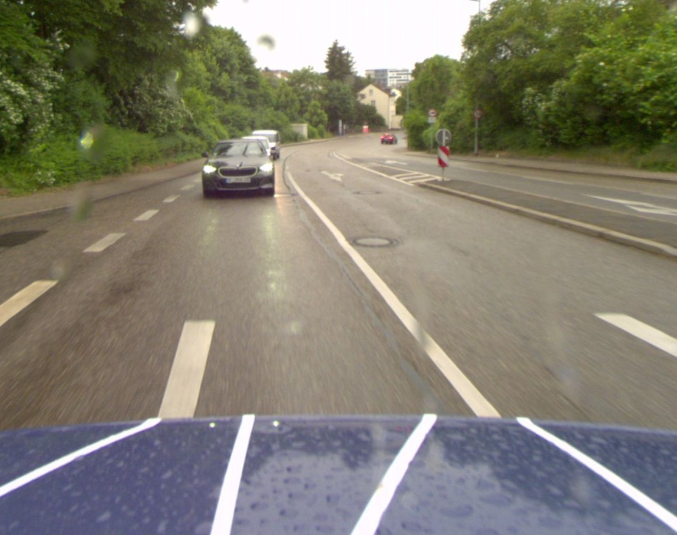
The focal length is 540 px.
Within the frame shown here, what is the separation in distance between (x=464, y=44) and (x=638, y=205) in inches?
950

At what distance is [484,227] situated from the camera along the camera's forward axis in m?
9.71

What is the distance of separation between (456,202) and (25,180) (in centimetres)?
1107

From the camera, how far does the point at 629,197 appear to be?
1459 cm

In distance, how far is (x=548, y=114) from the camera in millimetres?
26705

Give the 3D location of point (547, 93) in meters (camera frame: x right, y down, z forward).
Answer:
(10.37, -8.93, 28.18)

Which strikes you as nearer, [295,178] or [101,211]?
[101,211]

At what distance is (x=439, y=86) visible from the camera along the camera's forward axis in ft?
195

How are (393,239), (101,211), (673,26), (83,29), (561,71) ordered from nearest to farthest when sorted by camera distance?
1. (393,239)
2. (101,211)
3. (83,29)
4. (673,26)
5. (561,71)

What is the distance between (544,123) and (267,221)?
2277cm

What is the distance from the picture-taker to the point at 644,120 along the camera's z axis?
2156 centimetres

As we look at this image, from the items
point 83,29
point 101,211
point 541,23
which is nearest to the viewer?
point 101,211

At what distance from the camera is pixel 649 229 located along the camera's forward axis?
911cm

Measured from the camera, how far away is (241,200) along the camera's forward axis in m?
14.0

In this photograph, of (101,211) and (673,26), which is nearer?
(101,211)

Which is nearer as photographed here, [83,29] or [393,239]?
[393,239]

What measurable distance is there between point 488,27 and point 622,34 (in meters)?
9.45

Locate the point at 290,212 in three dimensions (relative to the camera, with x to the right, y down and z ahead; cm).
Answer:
(-111, -116, 1142)

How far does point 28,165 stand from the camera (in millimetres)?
13230

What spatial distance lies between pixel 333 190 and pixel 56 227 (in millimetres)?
7927

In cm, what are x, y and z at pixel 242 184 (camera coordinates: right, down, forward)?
(-236, -195, 1250)

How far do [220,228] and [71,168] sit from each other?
8.25 m

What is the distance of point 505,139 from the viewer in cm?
3362
